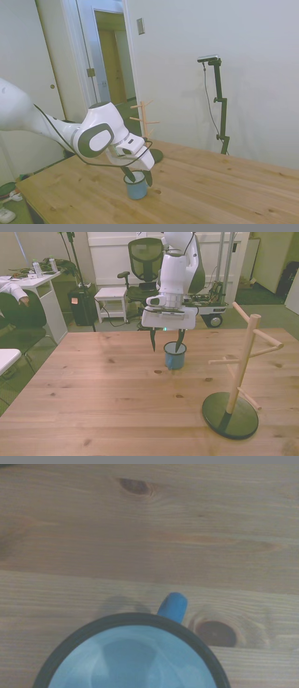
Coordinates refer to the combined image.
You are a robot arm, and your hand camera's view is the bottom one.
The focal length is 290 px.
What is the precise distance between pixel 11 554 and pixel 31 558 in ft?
0.049

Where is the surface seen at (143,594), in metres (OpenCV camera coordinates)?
(-0.004, 0.015, 0.227)

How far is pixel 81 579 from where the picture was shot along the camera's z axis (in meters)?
0.225

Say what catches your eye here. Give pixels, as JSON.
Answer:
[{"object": "mug", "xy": [131, 662]}]

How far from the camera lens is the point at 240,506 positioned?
0.263m

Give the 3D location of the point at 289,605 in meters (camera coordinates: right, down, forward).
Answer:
(0.114, 0.024, 0.241)

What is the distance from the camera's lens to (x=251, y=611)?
23.5 cm

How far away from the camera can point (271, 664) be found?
22.4cm

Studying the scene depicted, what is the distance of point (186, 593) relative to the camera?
0.762 feet

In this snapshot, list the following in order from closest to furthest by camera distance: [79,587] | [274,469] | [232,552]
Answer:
[79,587] < [232,552] < [274,469]

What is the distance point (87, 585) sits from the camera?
22.4 centimetres

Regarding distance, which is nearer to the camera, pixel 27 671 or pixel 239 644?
pixel 27 671

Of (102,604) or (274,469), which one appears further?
(274,469)

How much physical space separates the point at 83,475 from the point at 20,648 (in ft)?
0.481

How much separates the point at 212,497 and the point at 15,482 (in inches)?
6.55

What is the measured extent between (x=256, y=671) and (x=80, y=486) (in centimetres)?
20.2

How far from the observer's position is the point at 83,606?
0.717 ft

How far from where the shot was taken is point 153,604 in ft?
0.743
